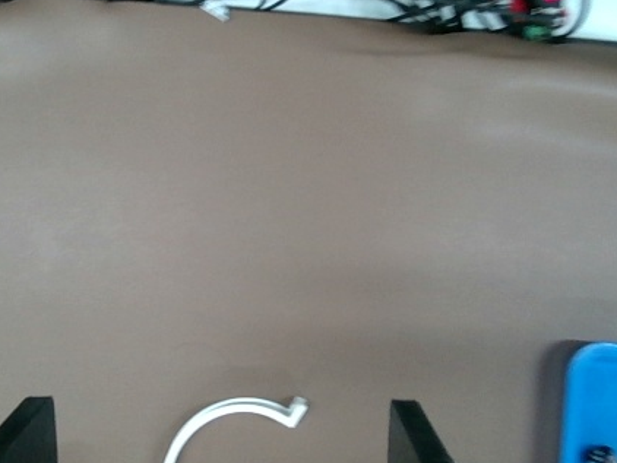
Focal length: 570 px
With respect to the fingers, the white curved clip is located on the right.
